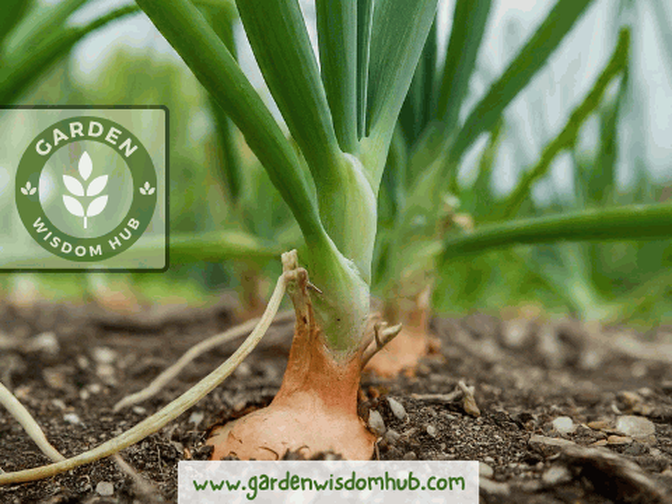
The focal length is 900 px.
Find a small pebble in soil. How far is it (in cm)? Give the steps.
Location: (634, 426)
Edges: (616, 423), (654, 430)
Size in the image = sqrt((654 - 616)^2 + (430 - 423)^2) = 39 px
Real size ≈ 1.4 cm
Depth = focal length * real size / size in the image = 900 * 1.4 / 39 = 32.3 cm
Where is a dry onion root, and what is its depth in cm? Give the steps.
Location: (193, 356)
Edges: (114, 408), (291, 311)
Size in the image = sqrt((291 - 114)^2 + (408 - 311)^2) = 202 px
Real size ≈ 7.3 cm
Depth = focal length * real size / size in the image = 900 * 7.3 / 202 = 32.5 cm
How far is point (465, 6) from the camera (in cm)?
37.8
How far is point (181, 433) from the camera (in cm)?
33.6
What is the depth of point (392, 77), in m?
0.32
